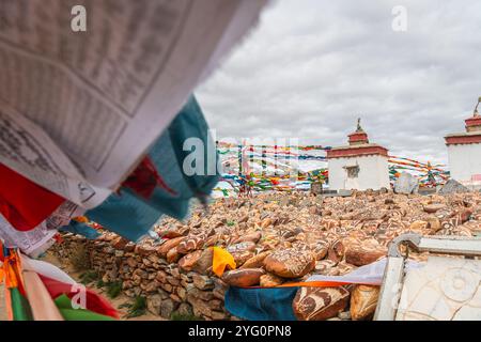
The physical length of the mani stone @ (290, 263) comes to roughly 0.3 metres.
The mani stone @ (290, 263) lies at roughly 2.8 metres from the camera.
